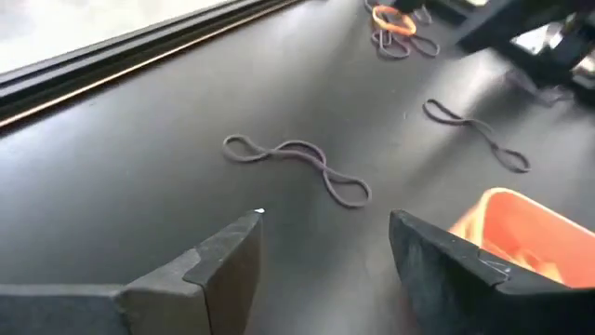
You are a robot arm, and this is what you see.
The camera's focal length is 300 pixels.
Prompt: What's the remaining forward stroke to the shallow orange plastic basket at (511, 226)? Report lengths in metres.
Response: roughly 0.113 m

Prompt: Tell me the sideways offset of the shallow orange plastic basket relative to the end effector. Report lengths in metres.
Response: right by 0.159 m

Prompt: Please report the up or down distance, in the wrist camera image, between the gripper's pointing line and the shallow orange plastic basket. Report lengths in metres.
Response: down by 0.068 m

